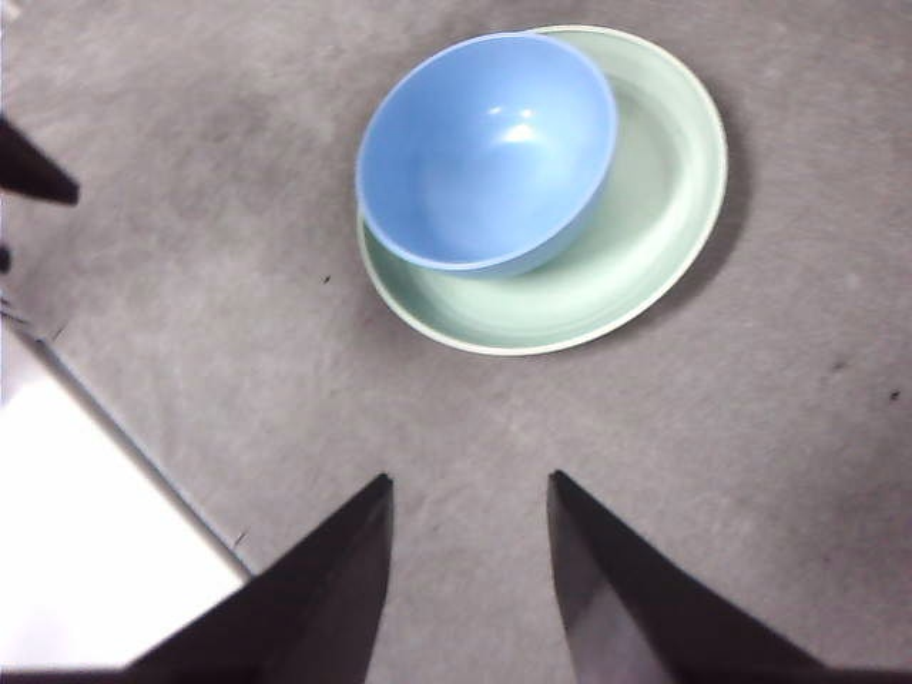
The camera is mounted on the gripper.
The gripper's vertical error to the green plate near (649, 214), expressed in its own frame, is 0.012 m up.
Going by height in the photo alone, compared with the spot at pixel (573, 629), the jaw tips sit higher.
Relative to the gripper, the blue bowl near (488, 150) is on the right.
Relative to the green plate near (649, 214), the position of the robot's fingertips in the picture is lower.
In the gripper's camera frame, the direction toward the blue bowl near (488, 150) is up.
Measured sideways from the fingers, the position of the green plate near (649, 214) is 0.094 m to the right.
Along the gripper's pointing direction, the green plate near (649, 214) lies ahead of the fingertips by 0.232 m.
